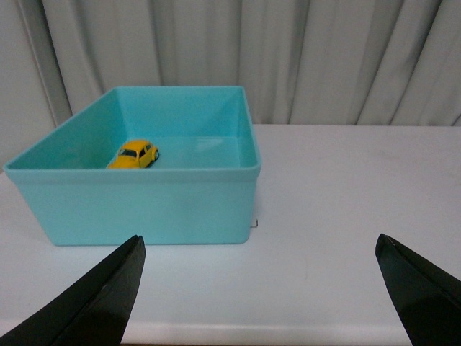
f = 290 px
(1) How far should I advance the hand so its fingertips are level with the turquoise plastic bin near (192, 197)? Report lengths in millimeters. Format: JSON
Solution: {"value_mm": 162}
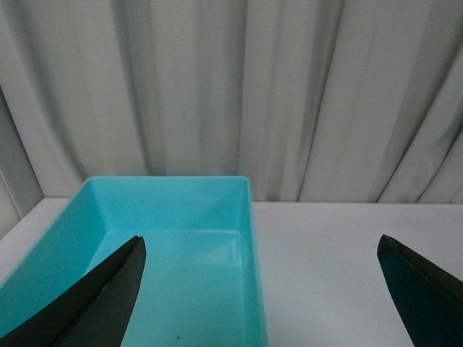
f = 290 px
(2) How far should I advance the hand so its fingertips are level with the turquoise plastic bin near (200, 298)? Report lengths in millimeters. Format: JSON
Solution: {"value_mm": 166}
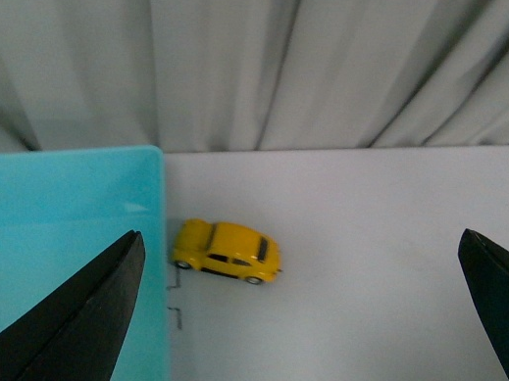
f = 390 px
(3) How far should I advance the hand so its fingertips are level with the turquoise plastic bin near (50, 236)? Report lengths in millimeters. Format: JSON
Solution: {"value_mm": 213}
